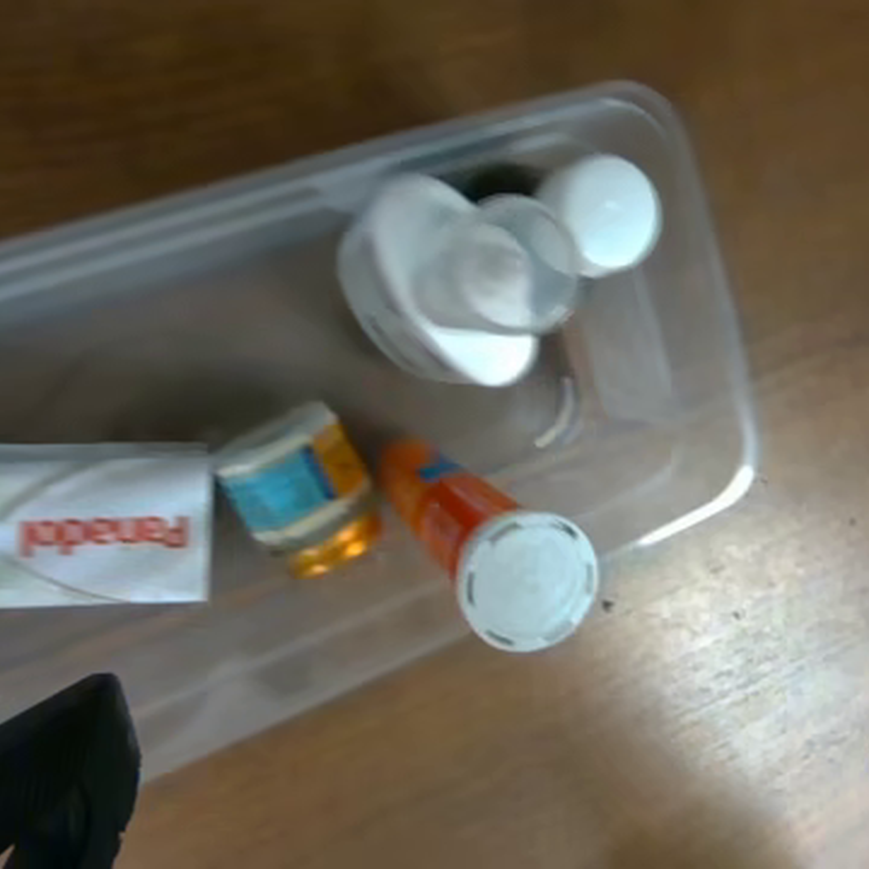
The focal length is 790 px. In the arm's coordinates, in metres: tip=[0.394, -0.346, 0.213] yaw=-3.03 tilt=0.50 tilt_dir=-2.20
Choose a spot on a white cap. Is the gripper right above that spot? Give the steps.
White cap: at (529, 556)
Going straight down, the gripper lands at: (330, 486)
Gap right in the image ~ 0.035 m
Gap up in the image ~ -0.003 m
Image right, in the arm's axes = (cos(yaw), sin(yaw)) = (cos(-3.03), sin(-3.03)) = (-0.994, -0.111)
Image up, in the arm's axes = (-sin(yaw), cos(yaw)) = (0.111, -0.994)
Move = gap right * image right + gap up * image up = 0.035 * (-0.994, -0.111) + (-0.003) * (0.111, -0.994) = (-0.035, -0.001) m
Goal = tip + move = (0.394, -0.346) + (-0.035, -0.001) = (0.359, -0.347) m
Distance to move = sqrt((-0.035)**2 + (-0.001)**2) = 0.035 m
Lined up (within 0.02 m)? 0.035 >= 0.02, so no
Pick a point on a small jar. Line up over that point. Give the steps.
Small jar: at (293, 479)
Going straight down, the gripper lands at: (330, 486)
Gap right in the image ~ -0.012 m
Gap up in the image ~ 0.002 m
Image right, in the arm's axes = (cos(yaw), sin(yaw)) = (cos(-3.03), sin(-3.03)) = (-0.994, -0.111)
Image up, in the arm's axes = (-sin(yaw), cos(yaw)) = (0.111, -0.994)
Move = gap right * image right + gap up * image up = -0.012 * (-0.994, -0.111) + 0.002 * (0.111, -0.994) = (0.012, -0.001) m
Goal = tip + move = (0.394, -0.346) + (0.012, -0.001) = (0.406, -0.347) m
Distance to move = sqrt(0.012**2 + (-0.001)**2) = 0.012 m
Lined up before moving (within 0.02 m)? 0.012 < 0.02, so yes
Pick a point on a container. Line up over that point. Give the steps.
Container: at (148, 324)
Going straight down, the gripper lands at: (330, 486)
Gap right in the image ~ -0.057 m
Gap up in the image ~ 0.054 m
Image right, in the arm's axes = (cos(yaw), sin(yaw)) = (cos(-3.03), sin(-3.03)) = (-0.994, -0.111)
Image up, in the arm's axes = (-sin(yaw), cos(yaw)) = (0.111, -0.994)
Move = gap right * image right + gap up * image up = -0.057 * (-0.994, -0.111) + 0.054 * (0.111, -0.994) = (0.063, -0.047) m
Goal = tip + move = (0.394, -0.346) + (0.063, -0.047) = (0.457, -0.393) m
Distance to move = sqrt(0.063**2 + (-0.047)**2) = 0.079 m
Lined up before moving (within 0.02 m)? 0.079 >= 0.02, so no
